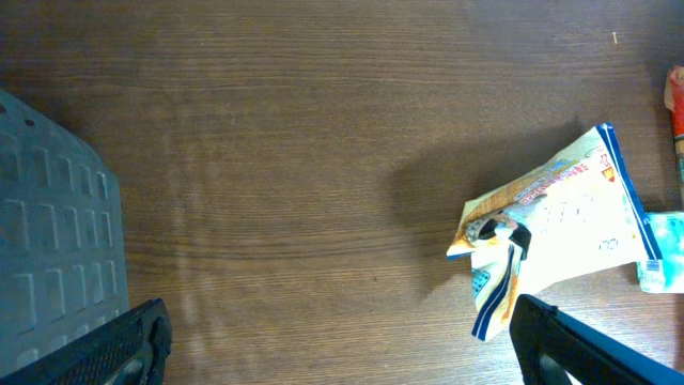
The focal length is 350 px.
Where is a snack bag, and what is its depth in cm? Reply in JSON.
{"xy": [557, 228], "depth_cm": 29.8}
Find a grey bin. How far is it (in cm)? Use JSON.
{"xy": [62, 263], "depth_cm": 21.4}
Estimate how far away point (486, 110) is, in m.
0.352
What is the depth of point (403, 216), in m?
0.332
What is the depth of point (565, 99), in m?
0.361
